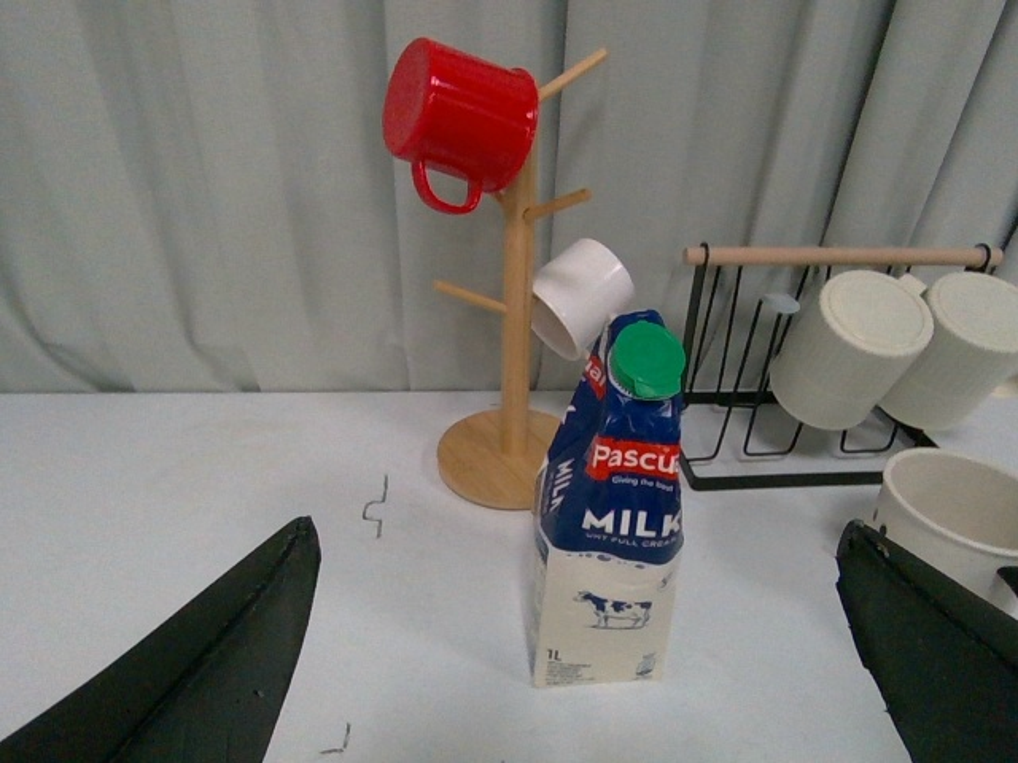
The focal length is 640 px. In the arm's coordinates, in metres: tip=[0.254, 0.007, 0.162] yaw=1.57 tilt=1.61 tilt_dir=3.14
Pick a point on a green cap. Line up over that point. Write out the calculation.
Green cap: pixel (648, 358)
Going straight down, the gripper lands: below the picture
Error right in the picture ≈ 0.049 m
Error up in the picture ≈ 0.154 m
Picture right, in the arm's axes = (cos(yaw), sin(yaw)) = (cos(1.57), sin(1.57)) = (0.001, 1.000)
Picture up, in the arm's axes = (-sin(yaw), cos(yaw)) = (-1.000, 0.001)
Move = error right × picture right + error up × picture up = 0.049 × (0.001, 1.000) + 0.154 × (-1.000, 0.001) = (-0.154, 0.049) m
Goal = tip + move = (0.254, 0.007) + (-0.154, 0.049) = (0.100, 0.056) m
Length of the move = √((-0.154)² + 0.049²) = 0.162 m
Lined up already (within 0.02 m)? 0.162 ≥ 0.02, so no
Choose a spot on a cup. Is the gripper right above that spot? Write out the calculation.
Cup: pixel (462, 112)
Going straight down, the gripper lands: below the picture
Error right in the picture ≈ -0.035 m
Error up in the picture ≈ 0.296 m
Picture right, in the arm's axes = (cos(yaw), sin(yaw)) = (cos(1.57), sin(1.57)) = (0.001, 1.000)
Picture up, in the arm's axes = (-sin(yaw), cos(yaw)) = (-1.000, 0.001)
Move = error right × picture right + error up × picture up = -0.035 × (0.001, 1.000) + 0.296 × (-1.000, 0.001) = (-0.296, -0.035) m
Goal = tip + move = (0.254, 0.007) + (-0.296, -0.035) = (-0.042, -0.028) m
Length of the move = √((-0.296)² + (-0.035)²) = 0.298 m
Lined up (within 0.02 m)? 0.298 ≥ 0.02, so no
